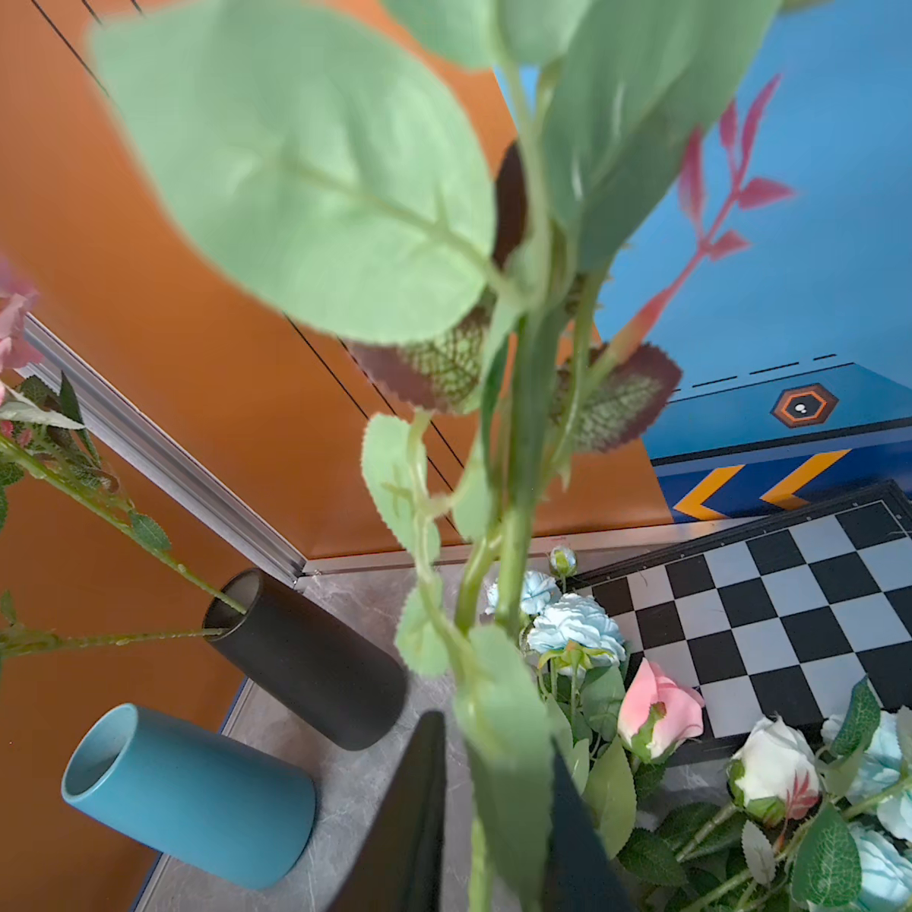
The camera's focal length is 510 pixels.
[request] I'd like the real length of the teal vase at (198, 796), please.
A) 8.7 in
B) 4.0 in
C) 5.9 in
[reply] A) 8.7 in
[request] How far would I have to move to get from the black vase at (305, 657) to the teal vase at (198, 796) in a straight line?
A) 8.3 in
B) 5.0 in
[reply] B) 5.0 in
